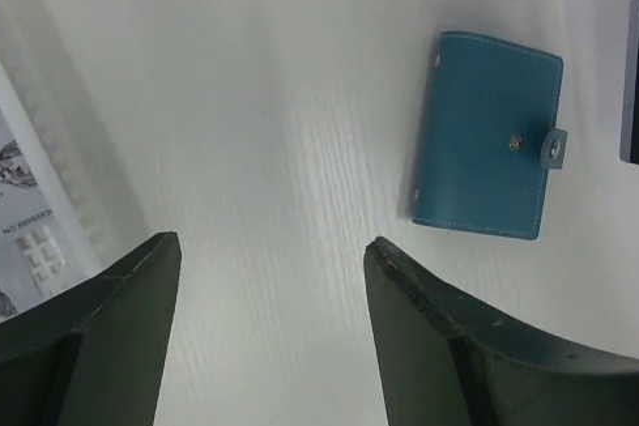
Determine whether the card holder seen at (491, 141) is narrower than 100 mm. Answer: Yes.
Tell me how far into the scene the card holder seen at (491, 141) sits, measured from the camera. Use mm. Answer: 273 mm.
